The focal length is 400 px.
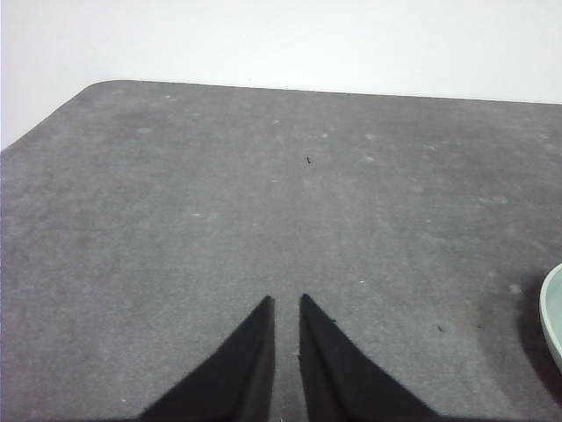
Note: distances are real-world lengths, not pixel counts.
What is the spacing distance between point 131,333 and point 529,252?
0.328 m

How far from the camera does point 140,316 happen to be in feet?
0.866

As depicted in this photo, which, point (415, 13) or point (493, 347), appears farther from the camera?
point (415, 13)

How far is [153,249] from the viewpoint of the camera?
1.057 feet

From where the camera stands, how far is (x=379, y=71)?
2.282 ft

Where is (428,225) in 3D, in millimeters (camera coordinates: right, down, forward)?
(132, 13, 377)

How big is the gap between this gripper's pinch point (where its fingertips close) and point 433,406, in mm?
151

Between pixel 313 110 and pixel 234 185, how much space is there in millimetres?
265

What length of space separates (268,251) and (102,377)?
14.9cm

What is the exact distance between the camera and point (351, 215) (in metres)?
0.382

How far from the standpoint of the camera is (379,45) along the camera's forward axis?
67.2 centimetres

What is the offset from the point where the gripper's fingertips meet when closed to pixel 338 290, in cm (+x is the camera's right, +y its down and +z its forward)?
(3.7, 2.9, 17.3)

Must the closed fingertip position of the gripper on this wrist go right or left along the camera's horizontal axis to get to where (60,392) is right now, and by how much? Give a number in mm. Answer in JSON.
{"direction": "left", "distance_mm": 124}

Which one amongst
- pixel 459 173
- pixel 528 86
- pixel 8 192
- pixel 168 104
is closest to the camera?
pixel 8 192

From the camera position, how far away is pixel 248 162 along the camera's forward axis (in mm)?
463

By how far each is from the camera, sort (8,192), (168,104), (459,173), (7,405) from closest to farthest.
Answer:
(7,405) < (8,192) < (459,173) < (168,104)

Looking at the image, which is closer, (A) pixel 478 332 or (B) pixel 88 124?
(A) pixel 478 332

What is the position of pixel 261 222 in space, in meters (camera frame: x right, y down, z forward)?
(-0.024, 0.010, 0.362)

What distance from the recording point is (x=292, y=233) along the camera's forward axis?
0.352 metres

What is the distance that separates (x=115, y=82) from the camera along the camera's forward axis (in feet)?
2.220

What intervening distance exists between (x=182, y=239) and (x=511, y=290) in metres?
0.264

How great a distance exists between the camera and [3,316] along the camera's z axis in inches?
10.08

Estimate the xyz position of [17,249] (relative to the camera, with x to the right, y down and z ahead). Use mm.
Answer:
(-211, 30, 312)

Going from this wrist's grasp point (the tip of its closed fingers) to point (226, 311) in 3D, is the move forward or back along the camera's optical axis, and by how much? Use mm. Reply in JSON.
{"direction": "forward", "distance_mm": 148}

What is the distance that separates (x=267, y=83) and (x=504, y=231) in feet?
1.528

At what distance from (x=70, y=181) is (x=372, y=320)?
0.321m
